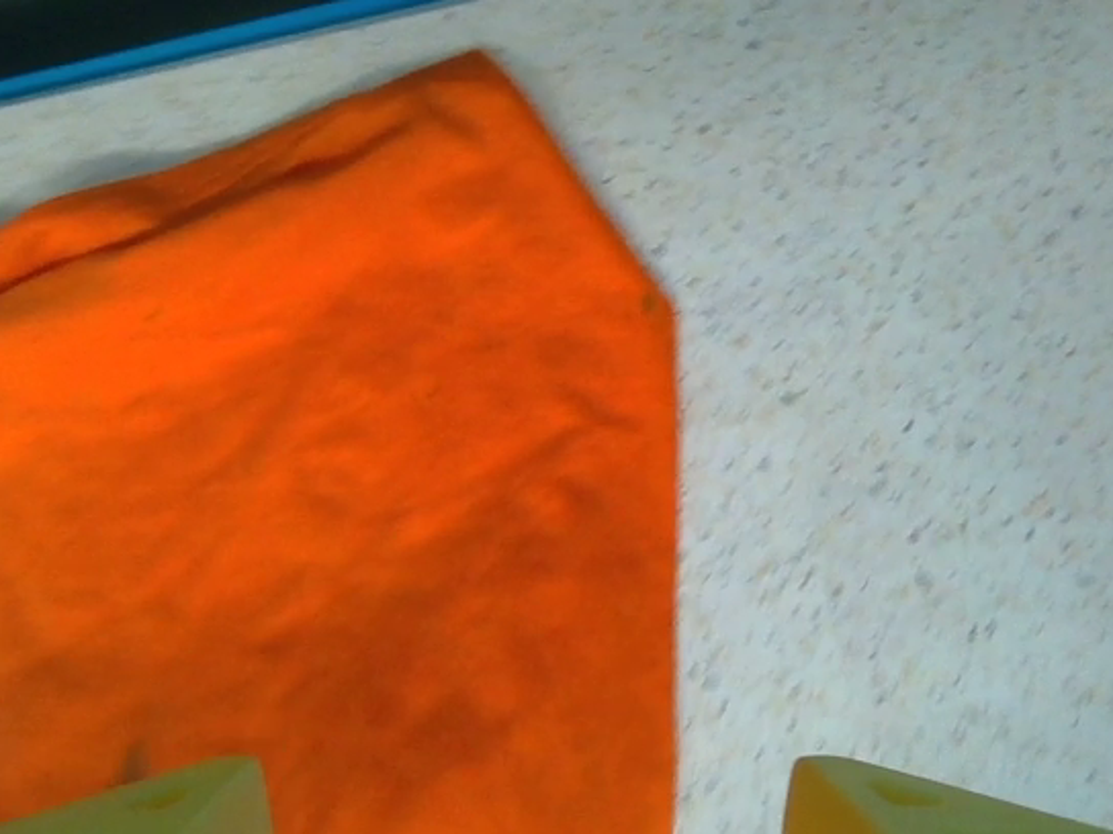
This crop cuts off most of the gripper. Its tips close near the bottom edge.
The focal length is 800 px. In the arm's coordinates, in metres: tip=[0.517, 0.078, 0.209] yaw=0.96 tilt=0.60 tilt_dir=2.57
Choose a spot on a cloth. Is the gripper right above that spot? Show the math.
Cloth: pixel (269, 448)
Spot straight below the gripper: (540, 675)
Error right in the picture ≈ -0.099 m
Error up in the picture ≈ 0.082 m
Picture right, in the arm's axes = (cos(yaw), sin(yaw)) = (cos(0.96), sin(0.96)) = (0.574, 0.819)
Picture up, in the arm's axes = (-sin(yaw), cos(yaw)) = (-0.819, 0.574)
Move = error right · picture right + error up · picture up = -0.099 · (0.574, 0.819) + 0.082 · (-0.819, 0.574) = (-0.124, -0.034) m
New position = tip + move = (0.517, 0.078) + (-0.124, -0.034) = (0.393, 0.044) m
Length of the move = √((-0.124)² + (-0.034)²) = 0.129 m
Lined up (within 0.02 m)? 0.129 ≥ 0.02, so no
